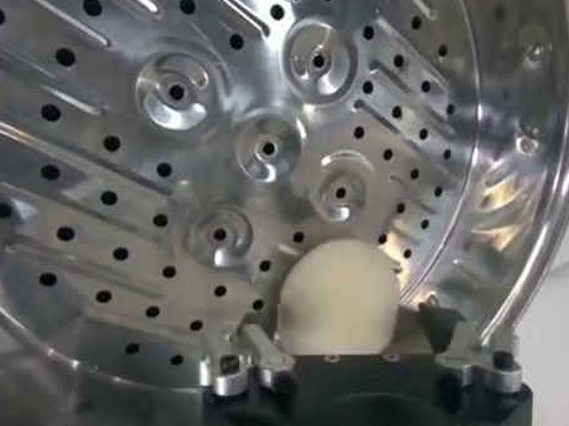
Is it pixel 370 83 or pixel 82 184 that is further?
pixel 370 83

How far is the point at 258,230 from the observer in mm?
230

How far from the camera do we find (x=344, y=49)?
8.56 inches

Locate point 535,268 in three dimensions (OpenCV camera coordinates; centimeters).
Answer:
(14.0, 3.1, 21.6)

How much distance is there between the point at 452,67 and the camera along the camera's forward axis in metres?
0.243

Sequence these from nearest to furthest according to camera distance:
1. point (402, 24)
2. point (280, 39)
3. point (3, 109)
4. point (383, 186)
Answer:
point (3, 109)
point (280, 39)
point (402, 24)
point (383, 186)

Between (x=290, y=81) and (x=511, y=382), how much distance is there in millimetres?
167

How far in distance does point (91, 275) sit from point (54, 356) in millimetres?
69

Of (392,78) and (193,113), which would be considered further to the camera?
(392,78)

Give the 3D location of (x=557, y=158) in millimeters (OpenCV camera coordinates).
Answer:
(146, -29, 207)

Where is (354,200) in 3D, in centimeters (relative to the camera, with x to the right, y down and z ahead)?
(4.2, -0.7, 24.5)

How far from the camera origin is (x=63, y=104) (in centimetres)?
18.2

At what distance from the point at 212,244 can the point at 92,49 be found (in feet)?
0.336

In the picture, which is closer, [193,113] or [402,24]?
[193,113]

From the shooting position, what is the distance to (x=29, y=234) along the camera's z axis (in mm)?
192

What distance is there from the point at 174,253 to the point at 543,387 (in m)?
0.423

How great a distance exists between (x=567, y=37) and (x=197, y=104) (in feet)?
0.586

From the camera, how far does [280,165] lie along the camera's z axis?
22.3 centimetres

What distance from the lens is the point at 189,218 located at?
21.5 centimetres

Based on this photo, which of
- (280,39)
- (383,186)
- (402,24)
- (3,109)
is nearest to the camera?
(3,109)

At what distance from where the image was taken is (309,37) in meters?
0.209

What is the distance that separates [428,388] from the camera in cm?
13.8

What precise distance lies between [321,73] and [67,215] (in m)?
0.139
